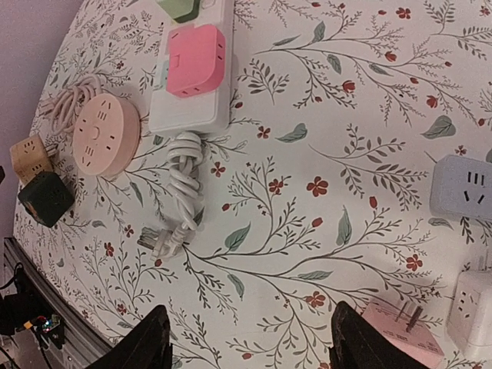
To make more packing room between the gripper and the pink cube socket at <197, 49>, which direction should the pink cube socket at <197, 49> be pushed, as seen from the camera, right or left? Answer: left
If the photo were rotated 180 degrees, would the pink cube socket at <197, 49> be to the right or left of the round pink socket at <106, 134>? Answer: left
